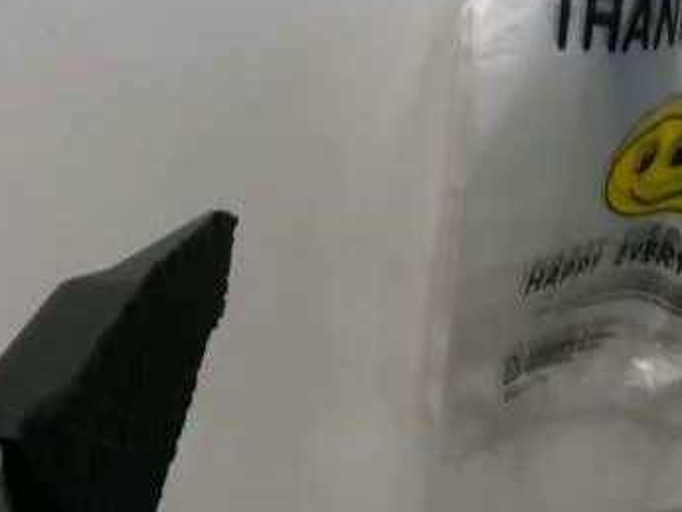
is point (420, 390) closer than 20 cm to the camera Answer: No
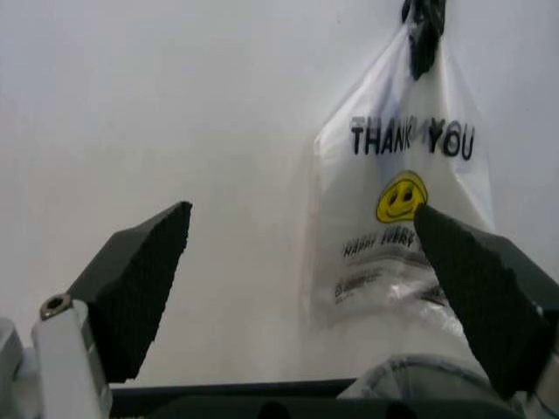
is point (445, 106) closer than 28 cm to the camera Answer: No
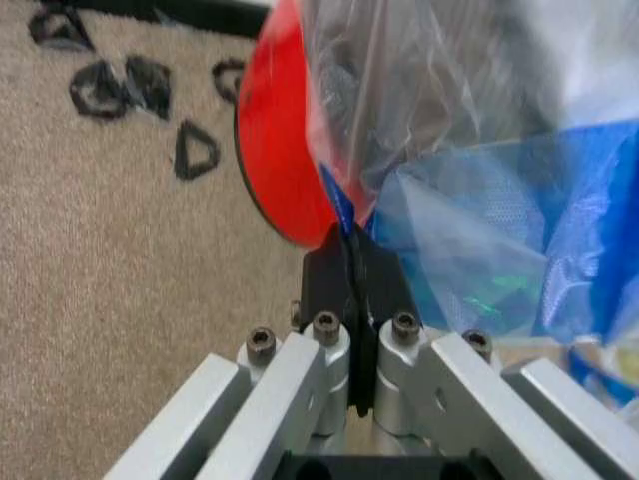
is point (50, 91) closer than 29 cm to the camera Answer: No
